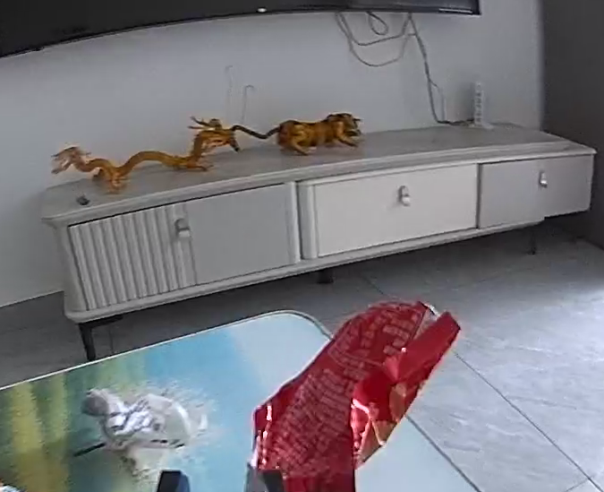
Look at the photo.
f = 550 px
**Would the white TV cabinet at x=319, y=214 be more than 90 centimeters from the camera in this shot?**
yes

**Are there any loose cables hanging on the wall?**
Yes, below the screen.

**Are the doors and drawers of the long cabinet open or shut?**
The cabinet's doors and drawers are all shut.

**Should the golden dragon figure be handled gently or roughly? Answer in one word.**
Gently

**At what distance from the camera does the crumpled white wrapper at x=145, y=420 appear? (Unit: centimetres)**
36.6 centimeters

